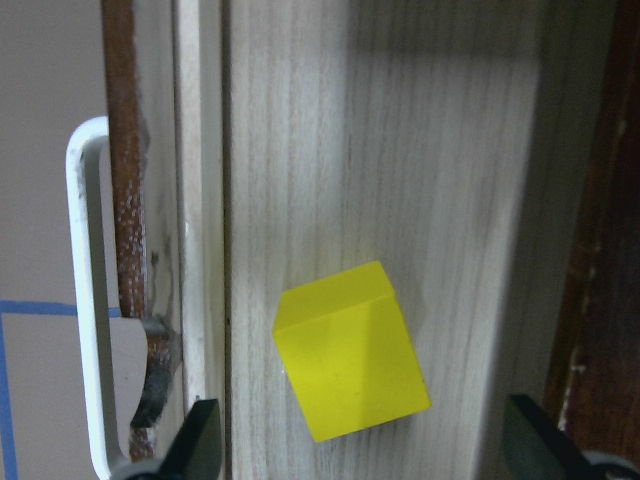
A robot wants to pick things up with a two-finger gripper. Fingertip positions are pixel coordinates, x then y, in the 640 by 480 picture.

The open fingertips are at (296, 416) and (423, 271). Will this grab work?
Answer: Yes

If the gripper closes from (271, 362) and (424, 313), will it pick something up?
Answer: Yes

